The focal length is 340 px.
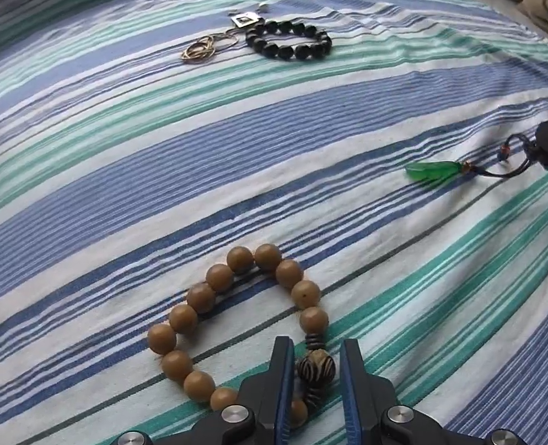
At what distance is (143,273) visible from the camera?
0.464 feet

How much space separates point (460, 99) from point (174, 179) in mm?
224

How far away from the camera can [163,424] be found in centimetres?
10.4

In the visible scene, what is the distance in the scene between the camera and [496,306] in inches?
5.20

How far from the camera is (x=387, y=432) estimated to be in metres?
0.066

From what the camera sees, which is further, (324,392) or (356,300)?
(356,300)

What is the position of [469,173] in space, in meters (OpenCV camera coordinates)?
(0.117, -0.033, 0.182)

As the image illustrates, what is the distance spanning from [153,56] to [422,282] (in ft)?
0.897

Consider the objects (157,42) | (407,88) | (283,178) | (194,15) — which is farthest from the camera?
(194,15)

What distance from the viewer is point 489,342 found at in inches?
4.77

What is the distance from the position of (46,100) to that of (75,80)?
1.26 inches

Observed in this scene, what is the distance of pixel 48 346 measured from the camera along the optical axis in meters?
0.119

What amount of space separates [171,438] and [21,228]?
157mm

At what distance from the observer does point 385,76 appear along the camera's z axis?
24.6cm

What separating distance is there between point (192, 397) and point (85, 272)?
78 mm

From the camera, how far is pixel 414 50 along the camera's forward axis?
0.285m

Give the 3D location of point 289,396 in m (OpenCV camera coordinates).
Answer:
(0.003, 0.048, 0.086)

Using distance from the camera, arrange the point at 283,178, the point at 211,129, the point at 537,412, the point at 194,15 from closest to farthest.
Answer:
the point at 537,412
the point at 283,178
the point at 211,129
the point at 194,15

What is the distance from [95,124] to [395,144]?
19.7 centimetres

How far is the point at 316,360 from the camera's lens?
4.33 inches

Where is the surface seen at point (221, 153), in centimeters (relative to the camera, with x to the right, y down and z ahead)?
(-2.9, -3.8, 18.5)

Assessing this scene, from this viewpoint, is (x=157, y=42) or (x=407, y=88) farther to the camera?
(x=157, y=42)

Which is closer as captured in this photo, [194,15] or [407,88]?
[407,88]
